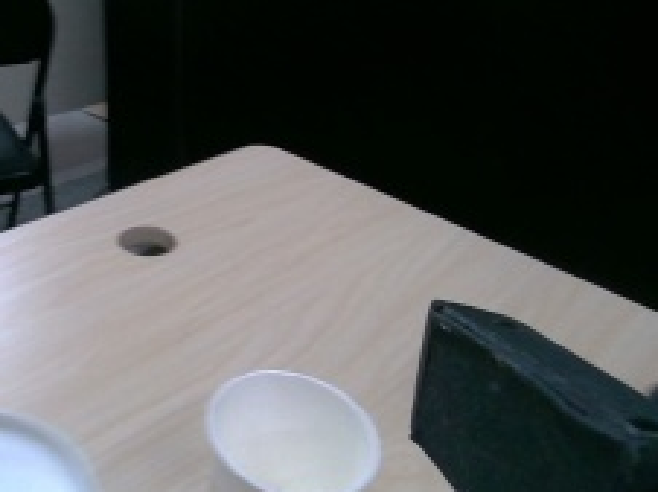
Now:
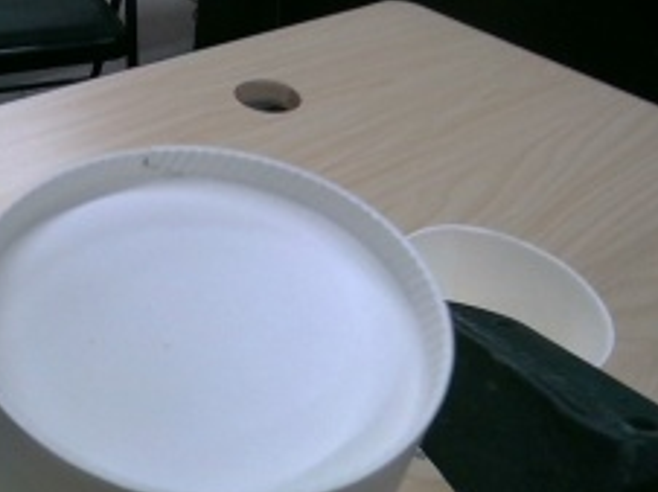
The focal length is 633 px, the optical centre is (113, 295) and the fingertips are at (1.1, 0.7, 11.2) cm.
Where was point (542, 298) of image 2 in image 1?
[337, 427]
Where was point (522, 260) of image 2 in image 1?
[321, 399]
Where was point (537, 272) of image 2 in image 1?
[333, 409]
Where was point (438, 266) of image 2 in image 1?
[259, 405]
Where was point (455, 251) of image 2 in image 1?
[271, 393]
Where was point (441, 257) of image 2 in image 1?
[261, 397]
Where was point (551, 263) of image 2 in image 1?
[343, 401]
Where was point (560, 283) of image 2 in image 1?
[350, 419]
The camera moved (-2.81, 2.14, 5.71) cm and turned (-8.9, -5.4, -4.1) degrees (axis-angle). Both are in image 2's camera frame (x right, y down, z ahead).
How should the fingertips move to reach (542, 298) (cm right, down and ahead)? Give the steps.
Match in image 1: (337, 427)
Lens distortion: small
With the camera's turn undone = (337, 427) rotated by (8.9, 5.4, 4.1) degrees = (394, 348)
Shift in x = 394 - 542 = -148 px
Pixels from centre = 394 - 113 = 281 px
Depth = (focal length × move right - pixels from centre × move ahead) / shift = (633 × (-2.81) - 281 × 5.71) / (-148) = (-1778.73 - 1604.51) / (-148) = -3383.24 / (-148) = 22.9 cm
Right of the camera = (x - centre x) × depth / focal length = (542 - 113) × 22.9 / 633 = 15.5 cm
Down from the camera = (y - centre y) × depth / focal length = (298 - 295) × 22.9 / 633 = 0.1 cm
Offset = (right, down, depth) - fingertips = (15.5, 0.1, 22.9) - (1.1, 0.7, 11.2) = (14.4, -0.6, 11.7) cm
Between the fingers? no
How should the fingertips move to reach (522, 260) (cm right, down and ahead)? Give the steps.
Match in image 1: (321, 399)
Lens distortion: small
With the camera's turn undone = (321, 399) rotated by (8.9, 5.4, 4.1) degrees = (381, 319)
Shift in x = 381 - 522 = -141 px
Pixels from centre = 381 - 113 = 268 px
Depth = (focal length × move right - pixels from centre × move ahead) / shift = (633 × (-2.81) - 268 × 5.71) / (-141) = (-1778.73 - 1530.28) / (-141) = -3309.01 / (-141) = 23.5 cm
Right of the camera = (x - centre x) × depth / focal length = (522 - 113) × 23.5 / 633 = 15.2 cm
Down from the camera = (y - centre y) × depth / focal length = (260 - 295) × 23.5 / 633 = -1.3 cm
Offset = (right, down, depth) - fingertips = (15.2, -1.3, 23.5) - (1.1, 0.7, 11.2) = (14.1, -2.0, 12.3) cm
Between the fingers? no
